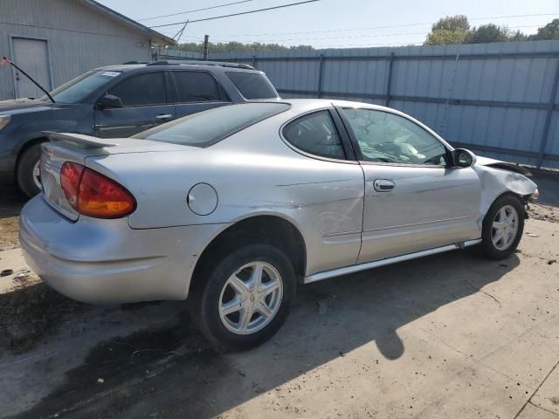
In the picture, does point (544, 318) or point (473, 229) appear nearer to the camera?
point (544, 318)

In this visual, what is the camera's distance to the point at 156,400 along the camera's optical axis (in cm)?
248

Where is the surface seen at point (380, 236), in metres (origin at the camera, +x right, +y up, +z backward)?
(0.76, -0.20, -3.50)

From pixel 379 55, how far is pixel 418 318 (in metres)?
10.8

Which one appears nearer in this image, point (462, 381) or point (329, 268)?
point (462, 381)

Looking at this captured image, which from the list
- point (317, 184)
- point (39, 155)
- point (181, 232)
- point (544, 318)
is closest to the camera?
point (181, 232)

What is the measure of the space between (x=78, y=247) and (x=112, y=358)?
833mm

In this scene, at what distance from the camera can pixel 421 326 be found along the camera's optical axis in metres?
3.37

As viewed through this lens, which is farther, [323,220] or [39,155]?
[39,155]

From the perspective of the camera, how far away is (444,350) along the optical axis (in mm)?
3074

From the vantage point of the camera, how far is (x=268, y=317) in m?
3.00

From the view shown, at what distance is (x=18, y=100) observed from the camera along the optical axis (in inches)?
261

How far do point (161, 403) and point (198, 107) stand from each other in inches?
191

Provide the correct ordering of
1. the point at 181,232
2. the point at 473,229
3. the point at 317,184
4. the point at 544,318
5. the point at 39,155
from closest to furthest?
the point at 181,232, the point at 317,184, the point at 544,318, the point at 473,229, the point at 39,155

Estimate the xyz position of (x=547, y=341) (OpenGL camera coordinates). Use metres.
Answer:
(1.86, -0.92, -3.23)

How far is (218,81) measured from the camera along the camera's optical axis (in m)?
6.87

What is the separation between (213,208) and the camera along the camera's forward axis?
2592 mm

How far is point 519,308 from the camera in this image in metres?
3.72

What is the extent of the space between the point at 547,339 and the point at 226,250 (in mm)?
2350

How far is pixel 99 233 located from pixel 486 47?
1074 cm

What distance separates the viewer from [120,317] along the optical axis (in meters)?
3.32

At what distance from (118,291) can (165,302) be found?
113cm

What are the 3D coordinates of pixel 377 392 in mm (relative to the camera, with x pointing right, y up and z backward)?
(555, -1034, -2633)
